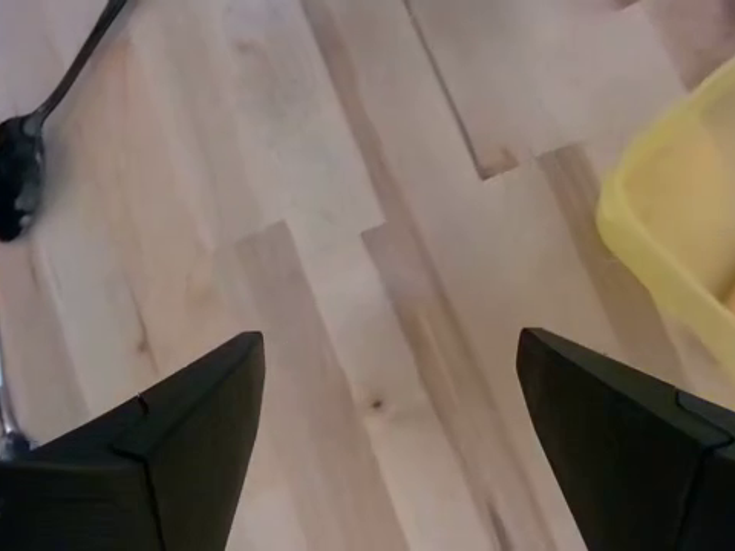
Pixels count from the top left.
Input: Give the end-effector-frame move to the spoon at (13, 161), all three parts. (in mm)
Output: left 187 millimetres; up 20 millimetres; forward 161 millimetres
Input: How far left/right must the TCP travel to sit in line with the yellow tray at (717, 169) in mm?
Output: right 132 millimetres
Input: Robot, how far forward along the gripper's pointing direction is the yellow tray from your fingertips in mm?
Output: about 102 millimetres
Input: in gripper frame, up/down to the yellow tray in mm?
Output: up 25 millimetres
